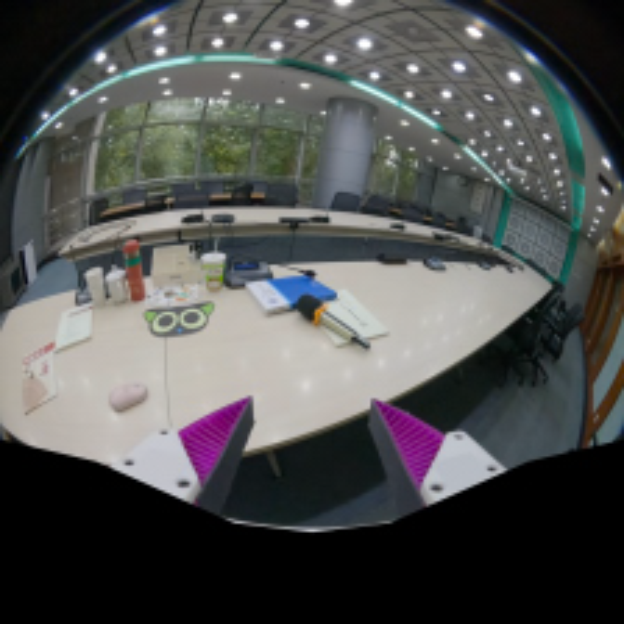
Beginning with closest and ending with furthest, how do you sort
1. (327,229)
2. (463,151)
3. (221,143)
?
(327,229)
(221,143)
(463,151)

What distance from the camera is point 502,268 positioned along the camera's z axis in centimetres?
261.8

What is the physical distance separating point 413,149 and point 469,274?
6729 millimetres

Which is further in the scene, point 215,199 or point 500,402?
point 215,199

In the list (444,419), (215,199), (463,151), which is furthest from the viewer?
(463,151)

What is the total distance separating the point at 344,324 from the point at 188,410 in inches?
19.48

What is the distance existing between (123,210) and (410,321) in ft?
12.686

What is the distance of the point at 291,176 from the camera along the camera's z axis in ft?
17.821

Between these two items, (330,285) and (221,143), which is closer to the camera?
(330,285)

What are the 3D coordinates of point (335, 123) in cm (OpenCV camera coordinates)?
(42.9, -345.2, 348.9)

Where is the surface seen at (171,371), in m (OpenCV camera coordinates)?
(-0.344, 0.148, 0.509)

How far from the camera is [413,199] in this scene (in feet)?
26.041

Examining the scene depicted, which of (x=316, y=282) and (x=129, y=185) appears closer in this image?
(x=316, y=282)

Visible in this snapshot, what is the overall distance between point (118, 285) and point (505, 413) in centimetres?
261.5

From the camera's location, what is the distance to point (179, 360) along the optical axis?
54.7 cm

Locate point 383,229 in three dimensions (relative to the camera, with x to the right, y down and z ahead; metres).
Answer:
(0.811, -0.935, 2.618)

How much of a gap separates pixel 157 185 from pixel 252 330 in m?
5.210

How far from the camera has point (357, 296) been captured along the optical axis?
1.013 metres

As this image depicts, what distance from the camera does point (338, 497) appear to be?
912mm

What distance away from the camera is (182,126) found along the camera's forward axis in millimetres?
3398

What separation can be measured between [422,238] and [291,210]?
5.722ft

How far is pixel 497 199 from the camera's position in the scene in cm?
651.3

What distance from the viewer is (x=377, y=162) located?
625.7 cm
